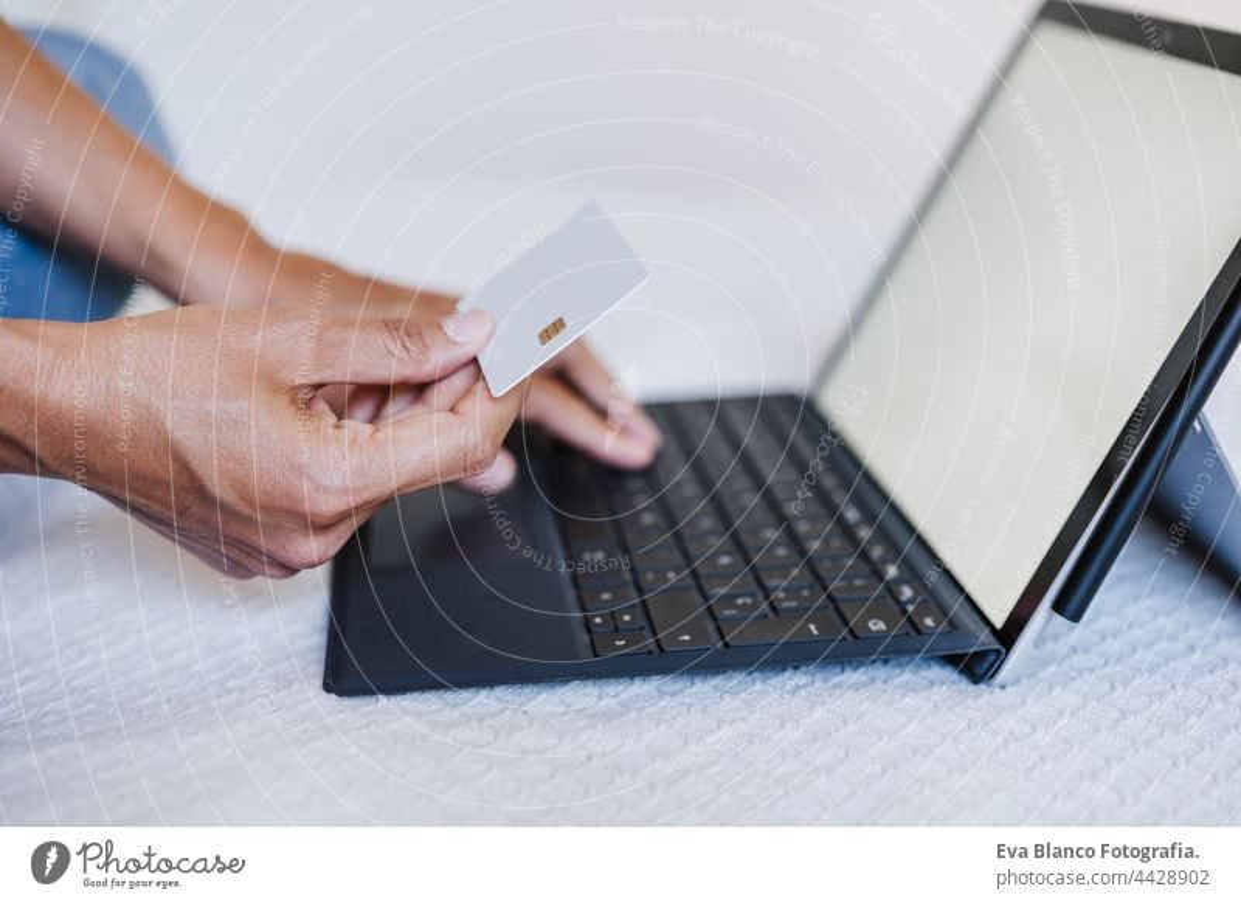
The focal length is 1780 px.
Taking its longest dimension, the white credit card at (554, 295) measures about 7.2 centimeters.
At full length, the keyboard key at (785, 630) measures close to 4.1 centimeters.
